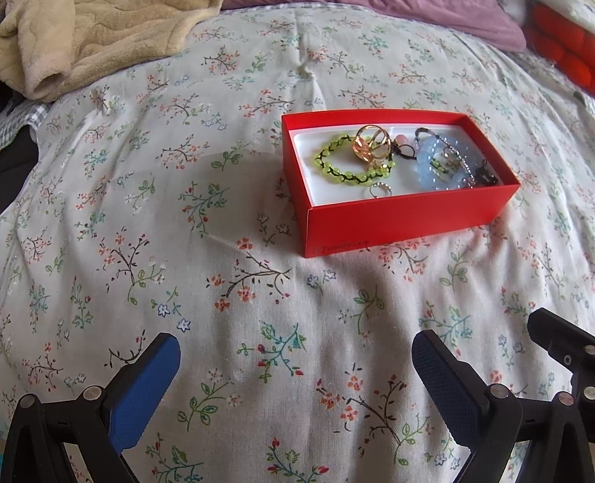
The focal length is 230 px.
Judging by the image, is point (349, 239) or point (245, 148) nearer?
point (349, 239)

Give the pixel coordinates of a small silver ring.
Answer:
[379,190]

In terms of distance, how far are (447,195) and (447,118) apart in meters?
0.111

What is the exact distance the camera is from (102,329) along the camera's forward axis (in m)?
0.169

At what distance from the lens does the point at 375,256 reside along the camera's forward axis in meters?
0.195

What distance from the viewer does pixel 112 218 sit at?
220 millimetres

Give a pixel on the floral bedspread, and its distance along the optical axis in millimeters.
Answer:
(186, 223), 208 millimeters

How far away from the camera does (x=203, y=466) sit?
0.124m

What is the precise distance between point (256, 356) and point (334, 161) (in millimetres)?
146

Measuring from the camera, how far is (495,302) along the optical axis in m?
0.178

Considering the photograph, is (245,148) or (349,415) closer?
(349,415)

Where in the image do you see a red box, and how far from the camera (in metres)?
[401, 219], 0.175 metres

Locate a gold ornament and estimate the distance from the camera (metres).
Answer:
[371,146], 0.199 metres

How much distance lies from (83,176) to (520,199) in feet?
1.738

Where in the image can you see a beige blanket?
(93, 37)

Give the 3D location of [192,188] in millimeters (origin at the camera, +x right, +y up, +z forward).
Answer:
(-93, 54, 224)

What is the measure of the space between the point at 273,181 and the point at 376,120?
103mm

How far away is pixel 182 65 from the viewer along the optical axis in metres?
0.327

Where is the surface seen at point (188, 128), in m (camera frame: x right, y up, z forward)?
(-0.122, 0.136, 0.266)

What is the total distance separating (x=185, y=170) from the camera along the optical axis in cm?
23.3

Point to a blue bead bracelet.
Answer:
[427,167]

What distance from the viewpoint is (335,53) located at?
0.318m

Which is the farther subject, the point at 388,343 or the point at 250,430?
the point at 388,343
